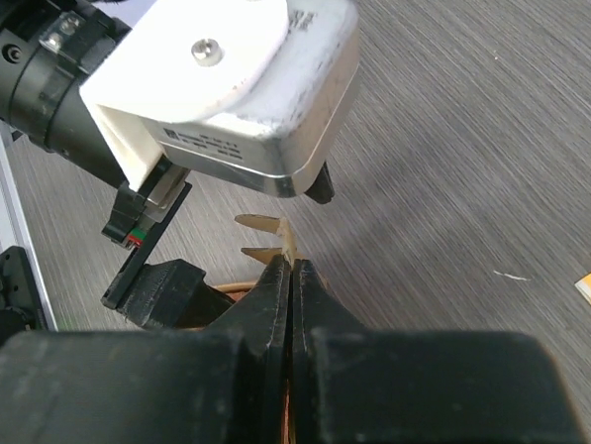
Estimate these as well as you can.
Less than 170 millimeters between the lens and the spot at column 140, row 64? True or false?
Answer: True
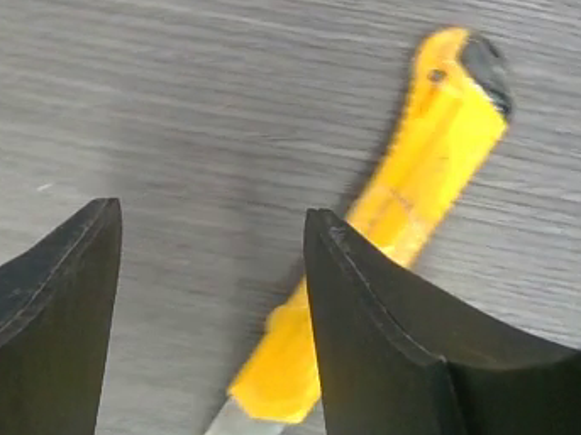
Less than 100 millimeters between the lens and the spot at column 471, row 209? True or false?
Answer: False
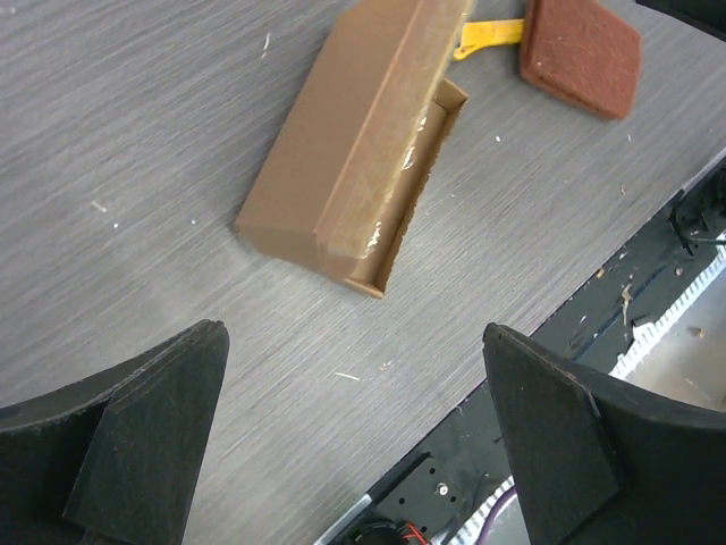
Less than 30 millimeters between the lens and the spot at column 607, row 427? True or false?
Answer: False
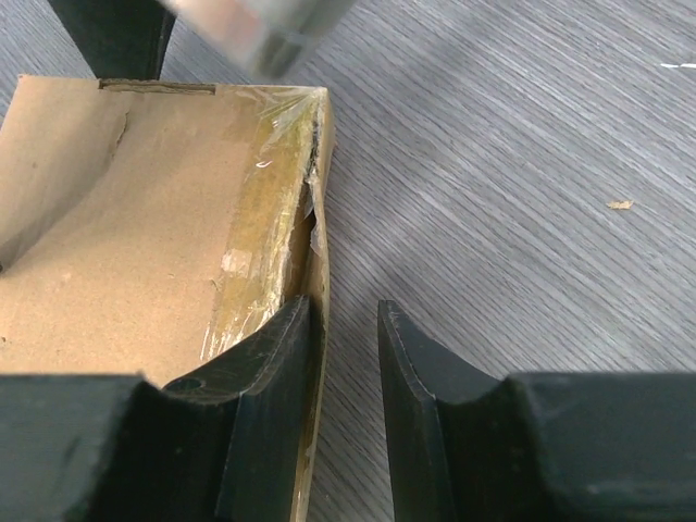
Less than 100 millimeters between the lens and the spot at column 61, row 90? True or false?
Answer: False
